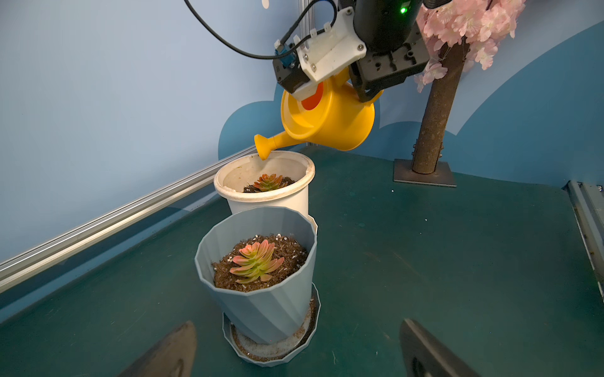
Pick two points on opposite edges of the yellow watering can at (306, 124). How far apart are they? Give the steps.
Actual span ~ 20.2 cm
Edges: (255, 143), (378, 98)
Span in the image = sqrt((378 - 255)**2 + (143 - 98)**2) = 131 px
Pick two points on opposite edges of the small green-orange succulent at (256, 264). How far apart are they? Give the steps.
Actual span ~ 4.6 cm
Edges: (245, 247), (267, 280)
Span in the image = sqrt((267 - 245)**2 + (280 - 247)**2) = 40 px
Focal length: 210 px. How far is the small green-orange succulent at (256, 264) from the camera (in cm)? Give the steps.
Distance from the camera = focal length * actual span / span in the image = 210 * 4.6 / 40 = 24.1 cm
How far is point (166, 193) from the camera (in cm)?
43.6
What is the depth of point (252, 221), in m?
0.295
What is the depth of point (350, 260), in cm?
36.8
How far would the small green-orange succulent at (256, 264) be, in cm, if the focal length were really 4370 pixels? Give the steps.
Distance from the camera = focal length * actual span / span in the image = 4370 * 4.6 / 40 = 502.6 cm
